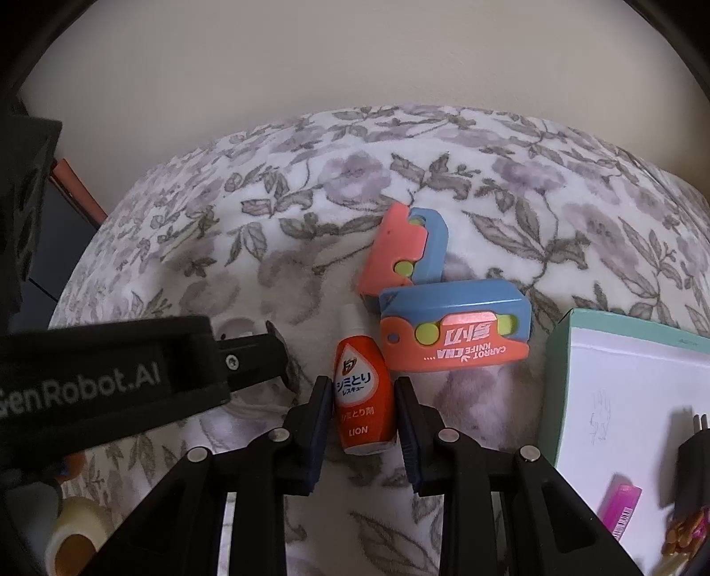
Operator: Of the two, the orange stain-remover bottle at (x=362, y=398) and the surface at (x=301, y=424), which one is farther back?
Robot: The orange stain-remover bottle at (x=362, y=398) sits farther back.
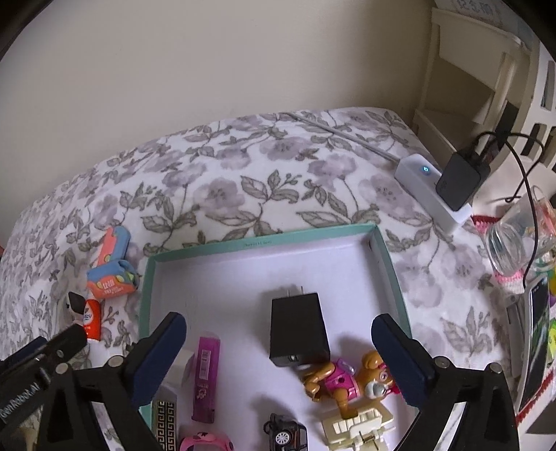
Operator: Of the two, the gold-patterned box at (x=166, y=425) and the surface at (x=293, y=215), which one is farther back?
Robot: The surface at (x=293, y=215) sits farther back.
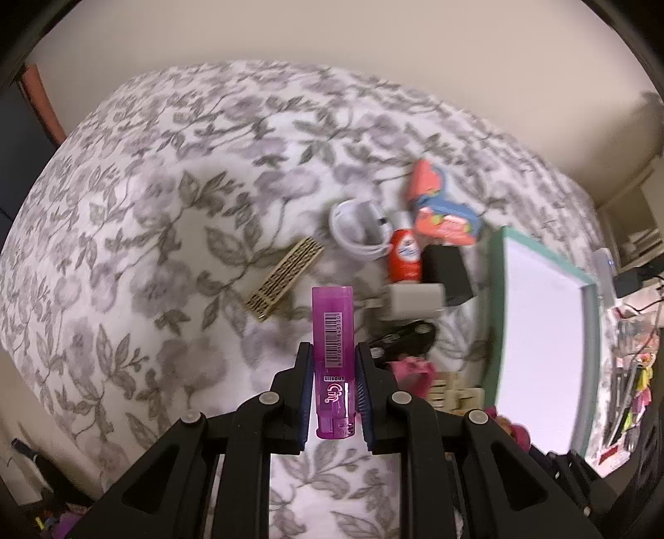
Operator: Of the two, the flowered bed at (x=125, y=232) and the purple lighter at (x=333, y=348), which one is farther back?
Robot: The flowered bed sits farther back.
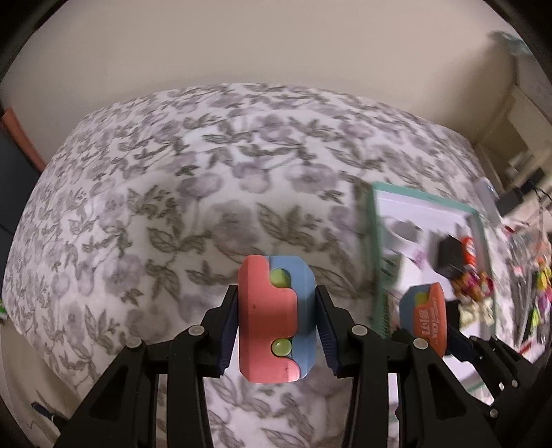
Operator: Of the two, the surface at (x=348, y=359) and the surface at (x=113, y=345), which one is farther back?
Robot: The surface at (x=113, y=345) sits farther back.
